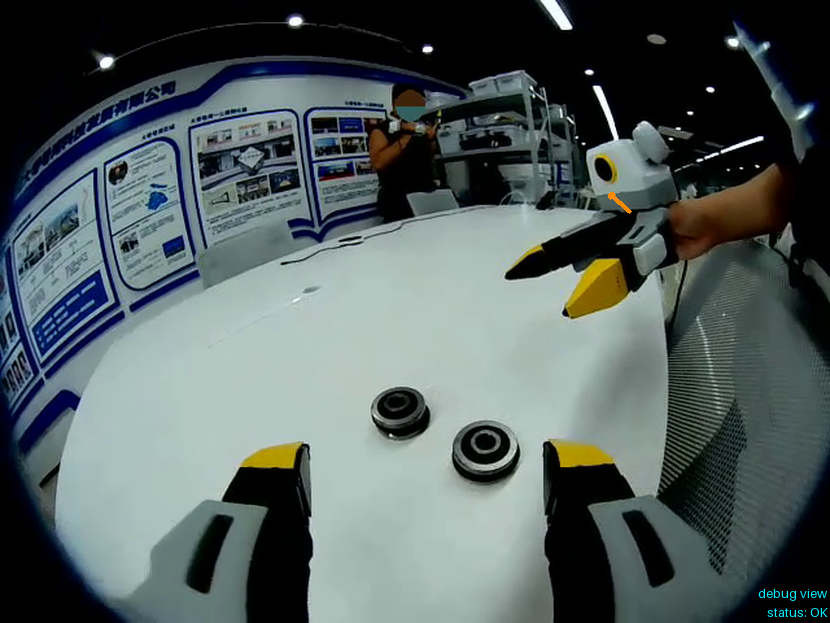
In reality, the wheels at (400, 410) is 1.6 inches wide.
